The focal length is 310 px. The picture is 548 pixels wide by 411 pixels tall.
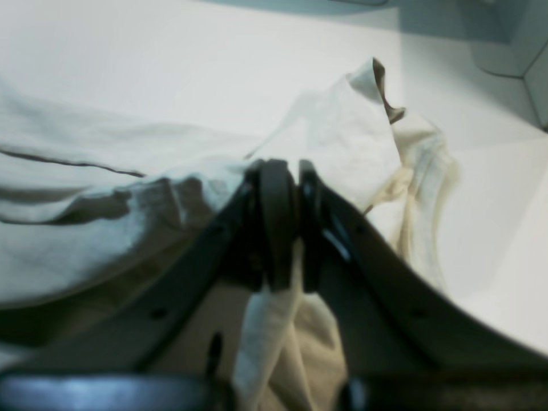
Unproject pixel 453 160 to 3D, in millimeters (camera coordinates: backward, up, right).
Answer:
(-333, 49, 198)

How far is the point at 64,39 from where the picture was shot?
1.427 ft

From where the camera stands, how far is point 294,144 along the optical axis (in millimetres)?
314

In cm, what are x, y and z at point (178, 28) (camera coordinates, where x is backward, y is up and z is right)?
(-45.8, 25.4, -13.7)

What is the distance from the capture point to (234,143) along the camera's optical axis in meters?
0.341

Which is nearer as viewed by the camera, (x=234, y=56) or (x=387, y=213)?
(x=387, y=213)

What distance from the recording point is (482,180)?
31.9 centimetres

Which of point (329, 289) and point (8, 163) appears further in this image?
point (8, 163)

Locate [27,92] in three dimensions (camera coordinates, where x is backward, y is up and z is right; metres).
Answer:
(-0.377, 0.131, -0.286)

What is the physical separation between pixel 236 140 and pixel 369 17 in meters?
0.337

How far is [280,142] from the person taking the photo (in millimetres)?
321

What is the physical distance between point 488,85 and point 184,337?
501 millimetres

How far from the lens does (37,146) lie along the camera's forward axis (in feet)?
1.080

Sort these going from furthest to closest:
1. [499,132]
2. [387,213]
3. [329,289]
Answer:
[499,132] → [387,213] → [329,289]

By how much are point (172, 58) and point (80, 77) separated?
11.2cm

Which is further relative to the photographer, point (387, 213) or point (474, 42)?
point (474, 42)

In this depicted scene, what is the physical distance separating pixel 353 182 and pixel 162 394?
9.57 inches

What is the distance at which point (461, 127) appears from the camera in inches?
14.23

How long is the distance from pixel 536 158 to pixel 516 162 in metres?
0.028

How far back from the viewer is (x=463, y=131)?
358 millimetres

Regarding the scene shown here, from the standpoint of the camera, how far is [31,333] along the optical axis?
22.4 centimetres

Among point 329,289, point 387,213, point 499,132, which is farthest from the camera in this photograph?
point 499,132

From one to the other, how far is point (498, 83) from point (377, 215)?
319 mm
